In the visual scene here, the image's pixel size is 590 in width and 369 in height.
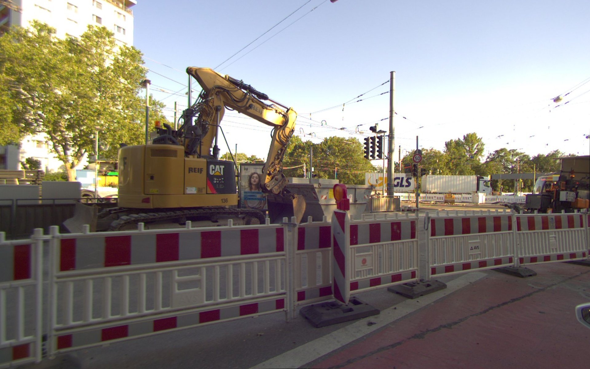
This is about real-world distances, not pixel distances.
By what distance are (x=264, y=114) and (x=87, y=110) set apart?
28.6 meters

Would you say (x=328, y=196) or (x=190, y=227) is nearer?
(x=190, y=227)

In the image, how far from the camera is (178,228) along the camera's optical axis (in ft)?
22.9

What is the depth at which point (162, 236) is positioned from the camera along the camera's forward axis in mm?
6729

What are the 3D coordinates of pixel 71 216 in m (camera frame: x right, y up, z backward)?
(-5.20, -0.67, -6.97)

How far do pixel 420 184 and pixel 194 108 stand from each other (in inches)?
1759

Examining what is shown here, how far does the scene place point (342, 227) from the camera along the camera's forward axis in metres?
3.43

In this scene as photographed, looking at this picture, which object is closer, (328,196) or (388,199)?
(328,196)

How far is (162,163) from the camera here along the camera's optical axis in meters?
6.63

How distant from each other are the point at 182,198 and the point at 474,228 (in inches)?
233

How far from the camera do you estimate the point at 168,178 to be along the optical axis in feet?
22.1

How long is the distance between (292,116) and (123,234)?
6.29 m

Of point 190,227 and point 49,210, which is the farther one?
point 49,210

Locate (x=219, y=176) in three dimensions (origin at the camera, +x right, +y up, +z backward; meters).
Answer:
(-1.94, 0.24, -7.50)

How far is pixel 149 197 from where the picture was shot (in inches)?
261

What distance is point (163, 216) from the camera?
7061 mm

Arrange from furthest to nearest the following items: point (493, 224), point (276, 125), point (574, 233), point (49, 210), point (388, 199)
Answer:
point (388, 199) → point (276, 125) → point (49, 210) → point (574, 233) → point (493, 224)

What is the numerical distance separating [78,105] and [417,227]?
103ft

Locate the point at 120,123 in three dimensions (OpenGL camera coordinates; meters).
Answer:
(-17.82, 6.16, -30.60)

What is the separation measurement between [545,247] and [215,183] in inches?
280

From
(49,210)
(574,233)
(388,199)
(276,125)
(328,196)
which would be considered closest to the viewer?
(574,233)

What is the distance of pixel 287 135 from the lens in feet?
33.7

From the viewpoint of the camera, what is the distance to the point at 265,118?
969 centimetres
